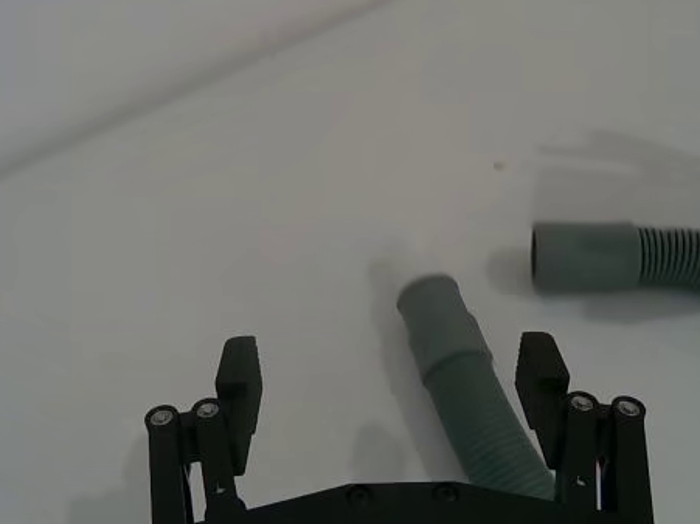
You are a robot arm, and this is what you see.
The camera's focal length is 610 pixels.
the spot at <103, 222> vs the spot at <309, 447>, which is further away
a) the spot at <103, 222> b) the spot at <309, 447>
a) the spot at <103, 222>
Please determine how far apart the spot at <309, 447> and the spot at <123, 129> are.
a) 5.3cm b) 24.8cm c) 53.8cm d) 11.4cm
b) 24.8cm
What's the 3D distance the spot at <103, 222> to the spot at <334, 295>?
a) 6.2cm b) 2.9cm c) 1.4cm d) 13.4cm
d) 13.4cm
As seen in the photo, which lies farther from the camera: the spot at <363, 444> or the spot at <453, 149>?
a) the spot at <363, 444> b) the spot at <453, 149>
b) the spot at <453, 149>
Estimate the distance that separates the spot at <453, 149> and the spot at <92, 503>.
a) 44.4cm b) 77.5cm c) 25.4cm
c) 25.4cm
depth of the spot at <92, 503>
a) 14.4cm b) 21.4cm
b) 21.4cm
Which of the two, the spot at <334, 295> or the spot at <123, 129>, is further from the camera?
a) the spot at <123, 129> b) the spot at <334, 295>
a) the spot at <123, 129>
